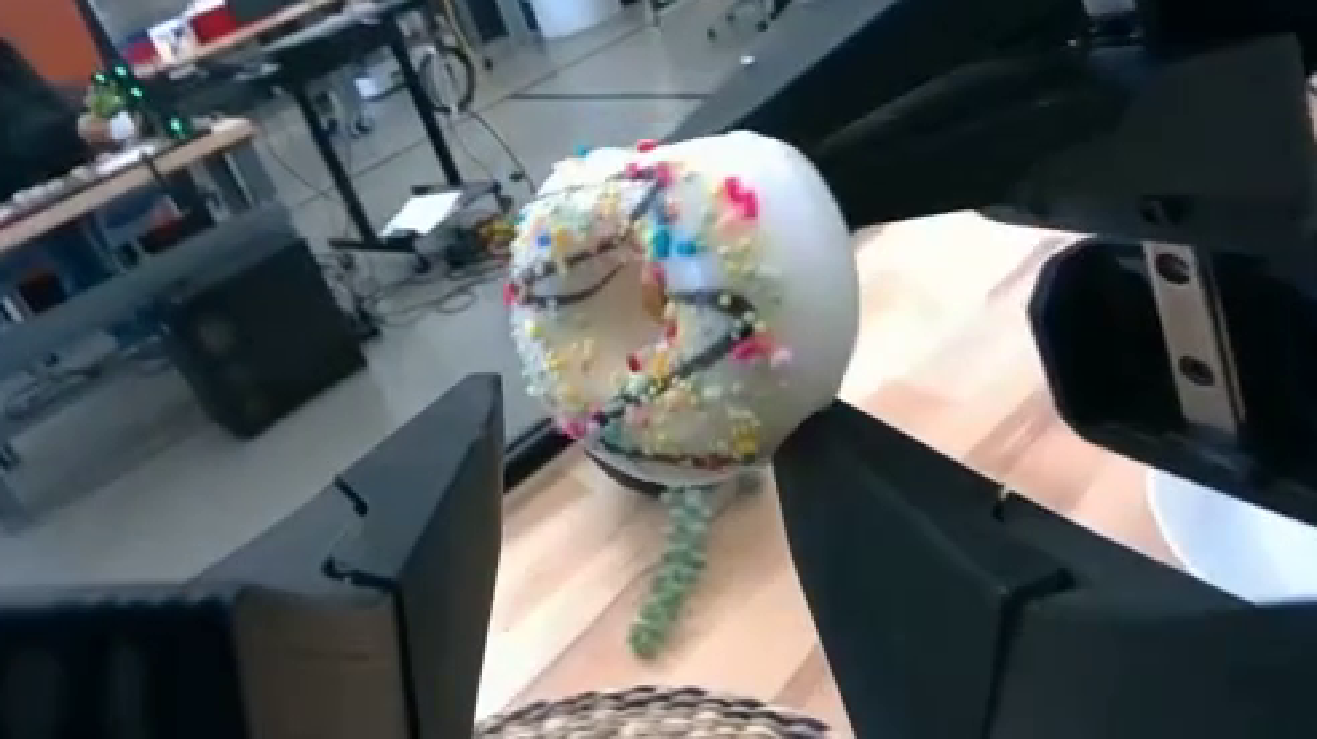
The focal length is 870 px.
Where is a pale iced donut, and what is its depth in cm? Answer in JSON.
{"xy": [683, 287], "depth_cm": 9.3}
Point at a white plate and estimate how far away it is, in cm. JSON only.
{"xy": [1248, 550], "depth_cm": 36.6}
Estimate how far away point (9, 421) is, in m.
3.394
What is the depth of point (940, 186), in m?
0.112
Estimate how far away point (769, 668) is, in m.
0.401
